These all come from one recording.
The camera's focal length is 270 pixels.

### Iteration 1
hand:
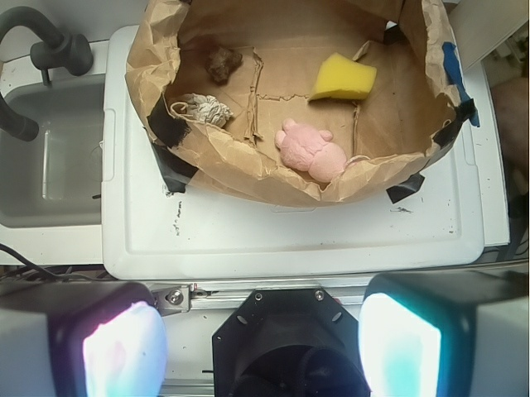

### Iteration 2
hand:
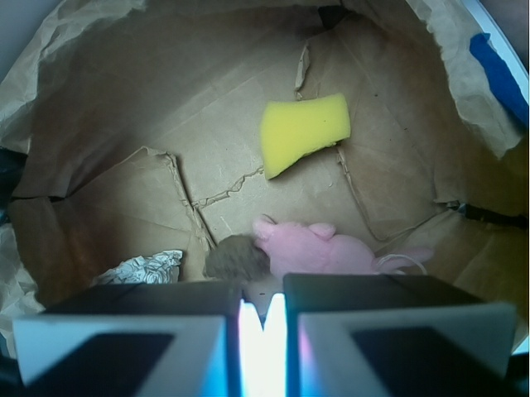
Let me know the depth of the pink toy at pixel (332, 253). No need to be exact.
0.16 m.

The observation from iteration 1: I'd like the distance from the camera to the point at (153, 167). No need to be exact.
0.29 m.

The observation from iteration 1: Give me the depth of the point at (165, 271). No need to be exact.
0.28 m.

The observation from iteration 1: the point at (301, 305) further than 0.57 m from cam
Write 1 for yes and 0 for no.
0

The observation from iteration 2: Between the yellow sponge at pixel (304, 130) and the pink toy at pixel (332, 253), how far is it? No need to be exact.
0.07 m.

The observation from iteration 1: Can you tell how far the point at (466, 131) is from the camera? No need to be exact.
0.28 m.

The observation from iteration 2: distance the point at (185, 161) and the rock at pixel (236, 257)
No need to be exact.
0.08 m.

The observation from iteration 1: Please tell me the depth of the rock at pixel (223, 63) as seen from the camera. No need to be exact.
0.27 m.

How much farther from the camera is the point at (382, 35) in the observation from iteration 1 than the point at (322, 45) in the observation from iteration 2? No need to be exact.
0.11 m.

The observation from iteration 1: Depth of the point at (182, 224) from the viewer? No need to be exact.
0.28 m.

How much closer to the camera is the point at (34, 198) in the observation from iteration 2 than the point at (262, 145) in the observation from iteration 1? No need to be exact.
0.12 m.

